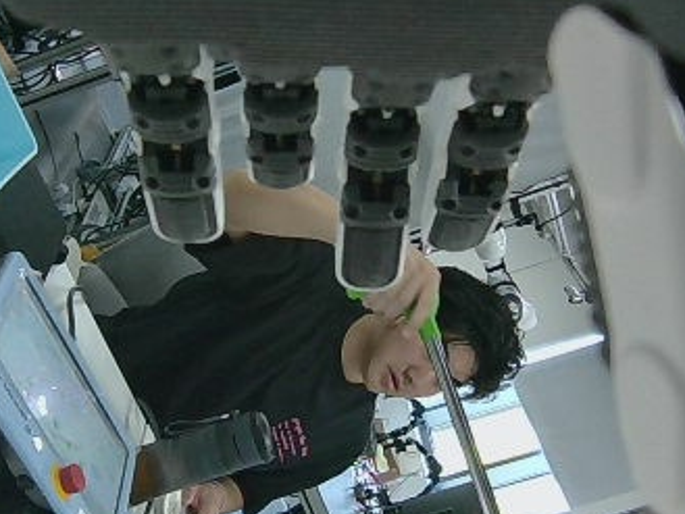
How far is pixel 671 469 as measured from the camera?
0.091m

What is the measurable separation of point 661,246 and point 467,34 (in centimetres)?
2.6

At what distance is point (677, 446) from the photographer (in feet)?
0.294

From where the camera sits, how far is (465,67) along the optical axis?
0.315 feet

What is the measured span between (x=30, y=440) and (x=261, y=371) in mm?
774

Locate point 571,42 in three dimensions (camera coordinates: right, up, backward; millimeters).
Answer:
(19, 18, -81)

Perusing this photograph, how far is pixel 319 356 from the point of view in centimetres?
167.3

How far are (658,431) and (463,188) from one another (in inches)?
5.18

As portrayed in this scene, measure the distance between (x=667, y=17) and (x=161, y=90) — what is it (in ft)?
0.408

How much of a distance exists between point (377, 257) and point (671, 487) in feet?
0.499

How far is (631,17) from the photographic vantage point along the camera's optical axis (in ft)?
0.256

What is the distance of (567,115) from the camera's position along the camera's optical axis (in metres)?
0.086

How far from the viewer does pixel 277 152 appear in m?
0.209

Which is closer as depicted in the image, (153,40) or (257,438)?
(153,40)

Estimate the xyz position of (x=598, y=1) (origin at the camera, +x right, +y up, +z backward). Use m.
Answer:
(0.020, 0.020, -0.079)

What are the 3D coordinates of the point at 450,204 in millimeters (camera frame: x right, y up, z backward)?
(25, 12, -228)

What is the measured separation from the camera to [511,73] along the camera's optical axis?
153 mm

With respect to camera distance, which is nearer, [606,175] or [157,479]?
[606,175]

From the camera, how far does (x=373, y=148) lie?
20.4 cm
